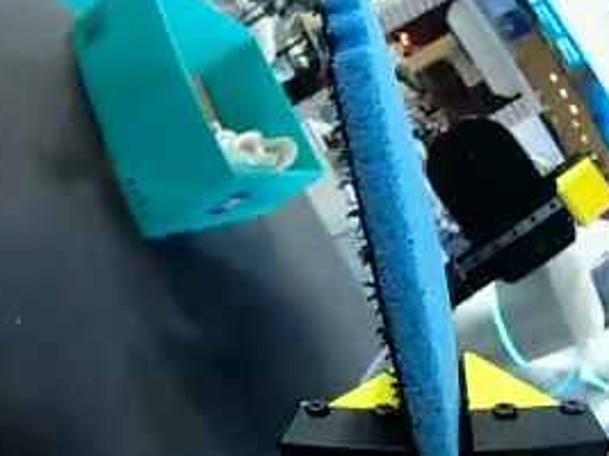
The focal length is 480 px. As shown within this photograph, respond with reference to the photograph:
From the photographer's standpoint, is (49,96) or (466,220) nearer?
(466,220)

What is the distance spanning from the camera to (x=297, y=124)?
843mm

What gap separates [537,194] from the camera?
27.8 cm

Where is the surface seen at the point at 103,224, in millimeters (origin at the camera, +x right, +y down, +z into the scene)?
(-216, 2, 483)

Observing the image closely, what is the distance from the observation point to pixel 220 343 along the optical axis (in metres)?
0.556

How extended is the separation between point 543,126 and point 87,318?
23.152ft

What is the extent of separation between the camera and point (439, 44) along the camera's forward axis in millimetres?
6420

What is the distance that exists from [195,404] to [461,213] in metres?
0.326

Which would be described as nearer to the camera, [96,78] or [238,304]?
[96,78]

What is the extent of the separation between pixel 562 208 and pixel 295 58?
11.276 ft

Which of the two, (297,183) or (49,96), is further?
(297,183)

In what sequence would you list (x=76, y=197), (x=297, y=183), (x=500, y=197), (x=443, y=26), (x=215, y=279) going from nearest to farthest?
(x=500, y=197) < (x=76, y=197) < (x=215, y=279) < (x=297, y=183) < (x=443, y=26)

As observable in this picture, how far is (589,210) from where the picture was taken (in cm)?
19.2

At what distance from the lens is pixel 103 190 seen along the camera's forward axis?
1.664 ft

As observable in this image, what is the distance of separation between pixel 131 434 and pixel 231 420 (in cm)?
14.5

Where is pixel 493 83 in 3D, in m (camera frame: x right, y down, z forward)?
(2.673, -2.092, 6.334)

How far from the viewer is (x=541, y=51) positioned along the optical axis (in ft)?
19.650

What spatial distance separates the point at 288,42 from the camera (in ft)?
11.164

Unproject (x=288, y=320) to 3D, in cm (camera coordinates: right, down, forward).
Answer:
(-2.9, 14.1, 73.8)

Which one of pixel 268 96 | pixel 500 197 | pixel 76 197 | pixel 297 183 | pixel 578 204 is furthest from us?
pixel 268 96

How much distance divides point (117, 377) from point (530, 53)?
7088 mm

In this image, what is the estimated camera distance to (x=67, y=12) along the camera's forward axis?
1.829 feet

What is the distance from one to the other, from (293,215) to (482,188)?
712 mm
